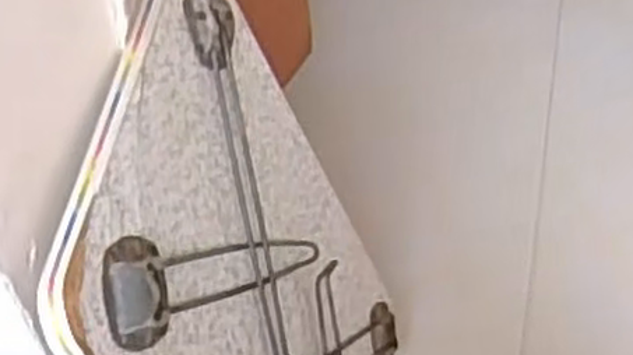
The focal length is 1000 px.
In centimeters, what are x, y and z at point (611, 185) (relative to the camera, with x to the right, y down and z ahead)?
(40.2, 1.0, 134.1)

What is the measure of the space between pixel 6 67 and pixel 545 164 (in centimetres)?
91.9

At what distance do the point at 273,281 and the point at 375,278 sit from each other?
1.024 ft

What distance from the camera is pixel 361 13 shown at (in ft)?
6.954

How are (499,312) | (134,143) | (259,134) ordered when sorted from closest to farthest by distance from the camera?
(134,143) → (259,134) → (499,312)

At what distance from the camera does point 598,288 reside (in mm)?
1283

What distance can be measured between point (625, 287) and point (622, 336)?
0.065 meters

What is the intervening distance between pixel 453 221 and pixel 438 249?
86mm

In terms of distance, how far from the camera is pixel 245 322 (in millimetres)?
803

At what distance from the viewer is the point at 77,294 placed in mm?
587

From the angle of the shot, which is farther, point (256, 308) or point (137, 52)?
point (256, 308)

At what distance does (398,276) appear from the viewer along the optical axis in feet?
4.024

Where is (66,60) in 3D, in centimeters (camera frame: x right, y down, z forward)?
(-15.9, -7.4, 65.9)

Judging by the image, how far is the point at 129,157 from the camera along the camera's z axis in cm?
66.7

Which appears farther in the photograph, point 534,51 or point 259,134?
point 534,51

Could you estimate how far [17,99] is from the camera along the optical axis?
0.602 m

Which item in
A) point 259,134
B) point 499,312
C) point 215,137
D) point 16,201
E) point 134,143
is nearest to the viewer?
point 16,201

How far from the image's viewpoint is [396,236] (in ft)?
4.087

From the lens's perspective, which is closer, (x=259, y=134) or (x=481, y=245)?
(x=259, y=134)

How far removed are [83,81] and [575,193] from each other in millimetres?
830

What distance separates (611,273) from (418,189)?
28.0cm

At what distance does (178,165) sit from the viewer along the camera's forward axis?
0.737 meters

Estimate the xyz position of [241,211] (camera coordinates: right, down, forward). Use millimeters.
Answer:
(-61, 28, 814)
